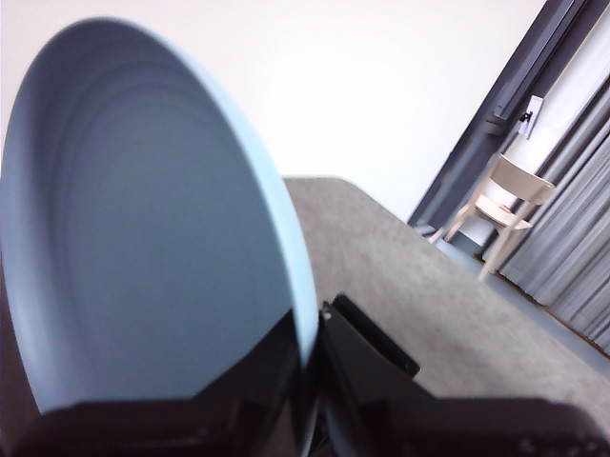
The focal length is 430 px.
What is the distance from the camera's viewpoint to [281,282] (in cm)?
13.9

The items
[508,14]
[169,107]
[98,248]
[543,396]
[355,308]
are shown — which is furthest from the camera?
[508,14]

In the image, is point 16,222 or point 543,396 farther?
point 543,396

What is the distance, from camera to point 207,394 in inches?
3.17

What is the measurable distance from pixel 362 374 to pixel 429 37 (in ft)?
3.62

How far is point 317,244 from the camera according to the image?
757 mm

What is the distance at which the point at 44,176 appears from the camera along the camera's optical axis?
0.22 metres

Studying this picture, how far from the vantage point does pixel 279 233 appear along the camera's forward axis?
0.11 meters

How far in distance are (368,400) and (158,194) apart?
0.446ft

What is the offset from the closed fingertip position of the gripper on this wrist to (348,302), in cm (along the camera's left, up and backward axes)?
(-4.1, -5.7, -36.2)

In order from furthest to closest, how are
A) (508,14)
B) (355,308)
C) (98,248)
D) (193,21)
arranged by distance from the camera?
(508,14), (193,21), (355,308), (98,248)

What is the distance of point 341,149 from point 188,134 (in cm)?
90.3

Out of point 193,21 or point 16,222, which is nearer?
point 16,222

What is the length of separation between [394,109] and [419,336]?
665mm

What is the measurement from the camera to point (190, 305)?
17.6 cm

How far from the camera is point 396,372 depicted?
0.290ft

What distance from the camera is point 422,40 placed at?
3.369 ft

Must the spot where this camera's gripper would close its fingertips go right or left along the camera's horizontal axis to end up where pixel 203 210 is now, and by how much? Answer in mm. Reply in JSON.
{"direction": "left", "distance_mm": 41}

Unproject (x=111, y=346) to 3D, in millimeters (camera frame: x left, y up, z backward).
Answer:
(99, -58, -215)

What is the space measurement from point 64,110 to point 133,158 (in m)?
0.05

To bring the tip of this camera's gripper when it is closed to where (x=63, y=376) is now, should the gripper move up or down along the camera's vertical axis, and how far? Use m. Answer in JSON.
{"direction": "down", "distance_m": 0.048}

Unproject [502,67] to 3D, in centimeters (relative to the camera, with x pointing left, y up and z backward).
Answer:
(-65.4, 55.8, -149.5)

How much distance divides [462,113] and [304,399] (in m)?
1.55

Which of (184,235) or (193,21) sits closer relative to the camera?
(184,235)

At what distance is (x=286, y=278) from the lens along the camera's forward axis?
108 mm

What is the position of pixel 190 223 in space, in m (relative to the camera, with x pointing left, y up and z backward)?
(0.048, 0.002, -0.171)

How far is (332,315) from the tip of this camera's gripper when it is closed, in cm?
1.1
